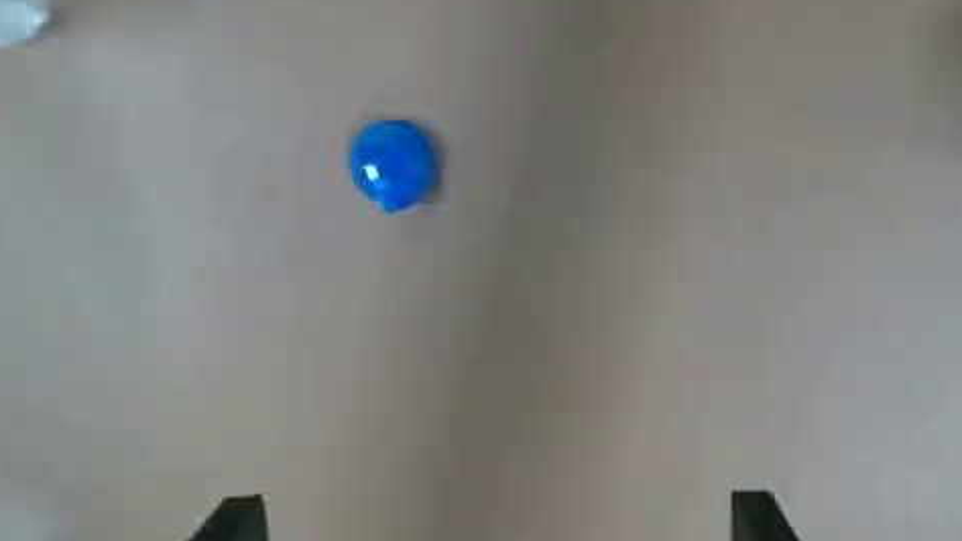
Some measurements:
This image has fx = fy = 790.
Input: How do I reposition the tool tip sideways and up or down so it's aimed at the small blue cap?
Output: Left: 4.1 inches and up: 1.8 inches.
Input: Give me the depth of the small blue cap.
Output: 22.3 inches.
